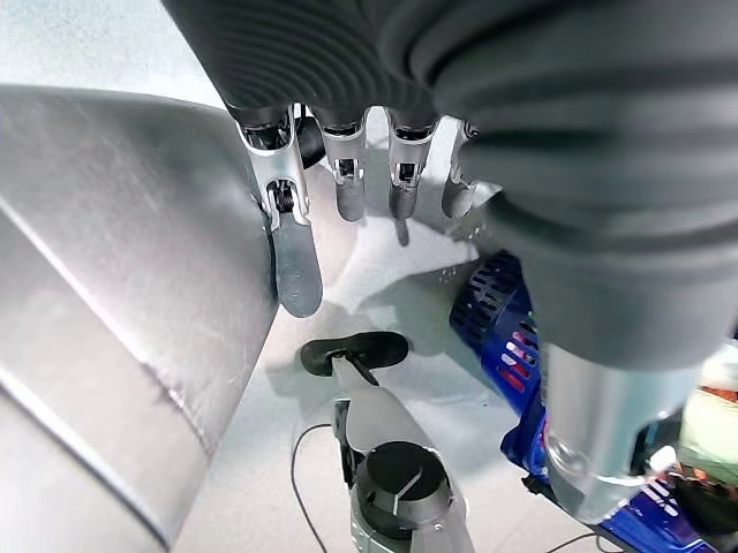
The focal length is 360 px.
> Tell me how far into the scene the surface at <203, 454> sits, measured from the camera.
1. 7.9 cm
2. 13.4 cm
1. 7.9 cm
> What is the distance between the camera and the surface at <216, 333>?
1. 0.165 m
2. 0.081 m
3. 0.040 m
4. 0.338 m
2. 0.081 m
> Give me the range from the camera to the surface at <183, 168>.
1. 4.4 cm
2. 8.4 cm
2. 8.4 cm
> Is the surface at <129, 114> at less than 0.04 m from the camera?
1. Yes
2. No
2. No
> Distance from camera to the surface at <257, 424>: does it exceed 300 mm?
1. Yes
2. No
1. Yes
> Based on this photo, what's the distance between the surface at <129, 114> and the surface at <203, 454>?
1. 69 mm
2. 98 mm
1. 69 mm
